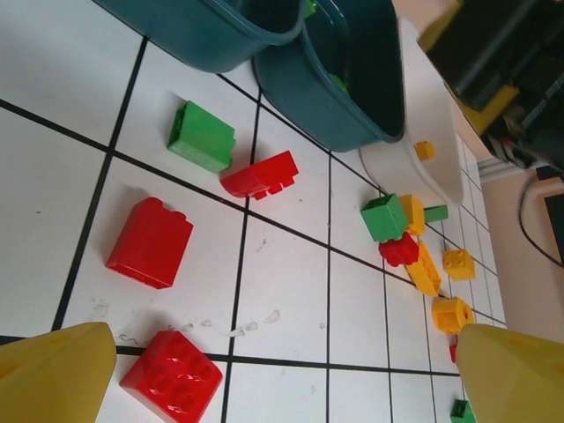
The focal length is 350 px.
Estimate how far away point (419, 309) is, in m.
0.426
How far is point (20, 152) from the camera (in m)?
0.160
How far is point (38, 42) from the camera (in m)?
0.177
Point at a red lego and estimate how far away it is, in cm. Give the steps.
Location: (172, 374)
Edges: (143, 353), (208, 403)
Span in pixels = sqrt((208 - 143)^2 + (403 - 353)^2) = 82 px
Actual span ≈ 4.3 cm
Depth = focal length * actual span / span in pixels = 350 * 4.3 / 82 = 18.4 cm
